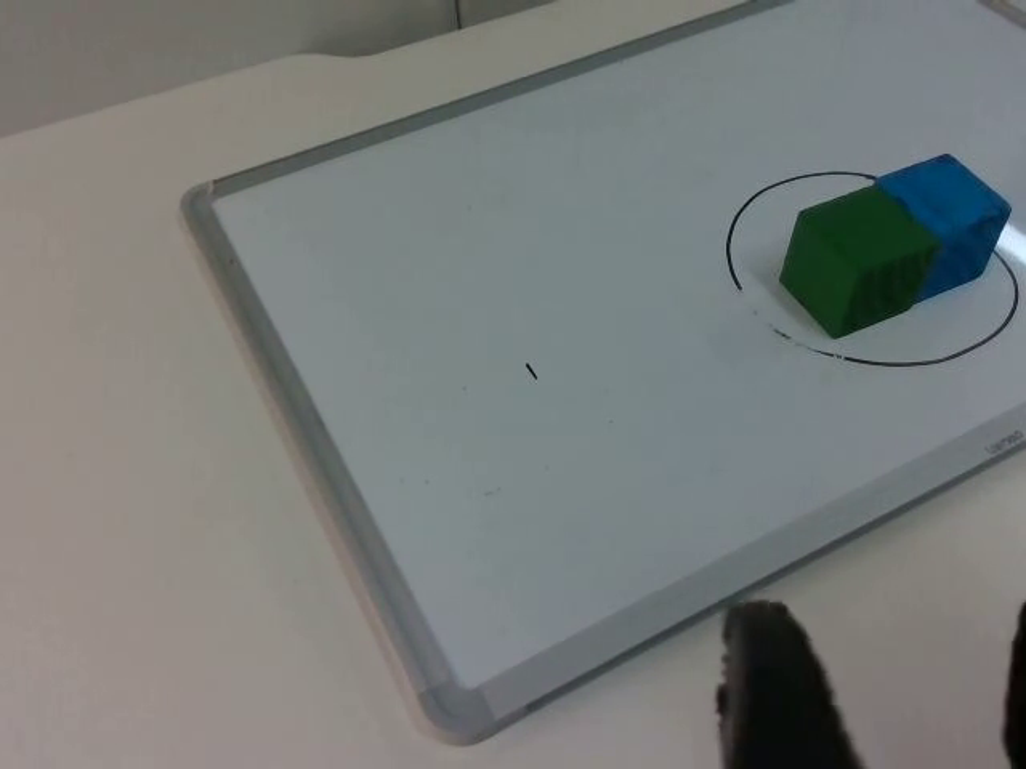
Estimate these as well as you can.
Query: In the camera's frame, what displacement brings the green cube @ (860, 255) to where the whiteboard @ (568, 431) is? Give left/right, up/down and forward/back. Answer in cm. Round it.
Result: left 14, down 9, forward 0
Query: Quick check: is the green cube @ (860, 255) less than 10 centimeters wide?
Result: yes
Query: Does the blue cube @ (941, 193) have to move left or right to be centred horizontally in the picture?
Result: left
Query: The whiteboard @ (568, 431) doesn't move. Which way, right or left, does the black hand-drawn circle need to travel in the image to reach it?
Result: left
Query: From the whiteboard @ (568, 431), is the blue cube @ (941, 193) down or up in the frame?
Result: up
